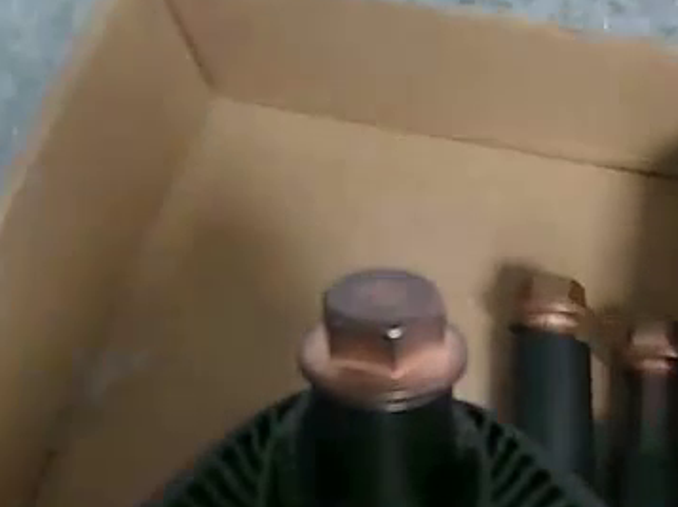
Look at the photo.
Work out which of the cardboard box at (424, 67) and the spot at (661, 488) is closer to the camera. The spot at (661, 488).
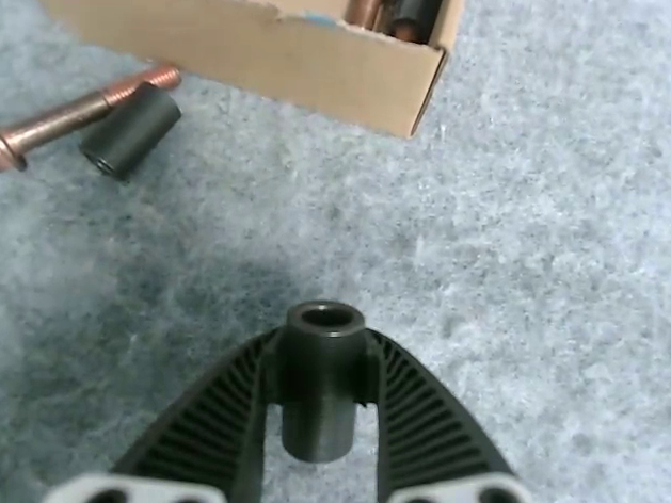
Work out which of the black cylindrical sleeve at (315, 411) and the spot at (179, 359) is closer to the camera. The black cylindrical sleeve at (315, 411).
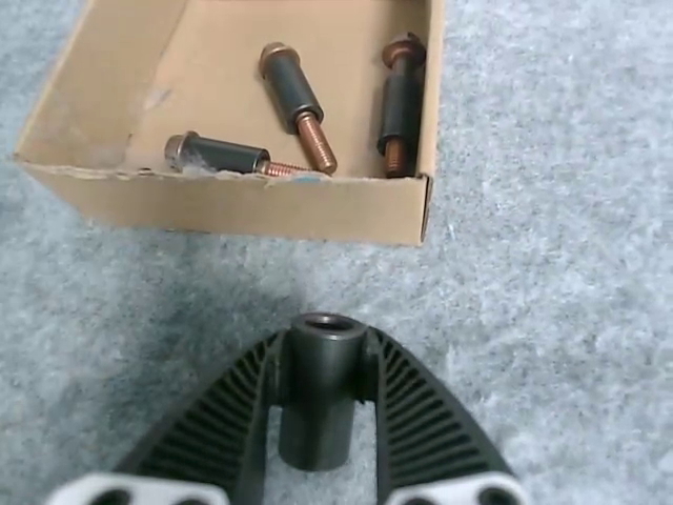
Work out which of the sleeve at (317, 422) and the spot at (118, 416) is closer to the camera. The sleeve at (317, 422).
